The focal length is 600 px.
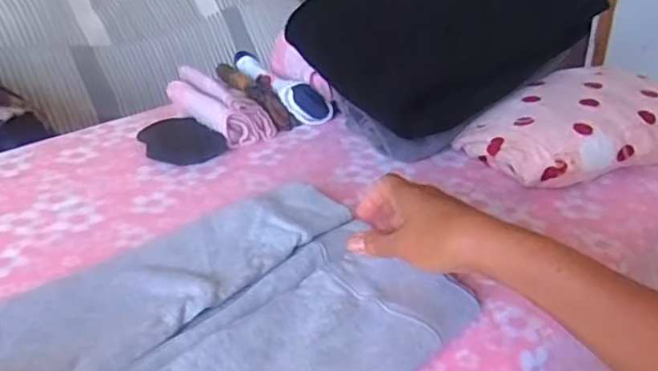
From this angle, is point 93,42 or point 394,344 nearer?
point 394,344

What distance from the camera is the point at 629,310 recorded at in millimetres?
351

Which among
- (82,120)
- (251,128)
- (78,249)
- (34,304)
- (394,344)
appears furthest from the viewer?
(82,120)

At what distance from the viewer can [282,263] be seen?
48.0cm

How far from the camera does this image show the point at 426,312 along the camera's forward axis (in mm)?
417

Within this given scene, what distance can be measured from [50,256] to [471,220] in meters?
0.369

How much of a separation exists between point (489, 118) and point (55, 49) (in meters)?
1.076

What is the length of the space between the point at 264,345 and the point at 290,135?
0.398 m

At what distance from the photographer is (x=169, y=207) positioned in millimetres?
602

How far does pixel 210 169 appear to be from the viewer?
26.74 inches

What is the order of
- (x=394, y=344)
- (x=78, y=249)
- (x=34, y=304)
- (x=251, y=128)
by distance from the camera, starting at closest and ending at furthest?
(x=394, y=344) < (x=34, y=304) < (x=78, y=249) < (x=251, y=128)

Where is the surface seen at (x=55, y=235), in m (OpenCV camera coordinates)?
(-0.254, 0.046, 0.564)

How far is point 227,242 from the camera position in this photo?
519 millimetres

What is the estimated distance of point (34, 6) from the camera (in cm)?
139.3

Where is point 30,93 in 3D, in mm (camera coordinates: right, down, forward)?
(-628, -194, 1275)

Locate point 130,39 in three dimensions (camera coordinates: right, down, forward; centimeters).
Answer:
(-49.4, -36.4, 150.2)

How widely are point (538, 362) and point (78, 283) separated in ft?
1.153

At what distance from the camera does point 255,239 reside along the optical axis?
51.7 cm

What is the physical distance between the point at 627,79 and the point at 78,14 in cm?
124.0

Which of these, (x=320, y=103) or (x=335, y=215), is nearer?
(x=335, y=215)

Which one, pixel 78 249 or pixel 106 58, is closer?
pixel 78 249

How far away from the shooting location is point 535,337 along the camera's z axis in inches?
16.94

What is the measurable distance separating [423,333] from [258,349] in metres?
0.112
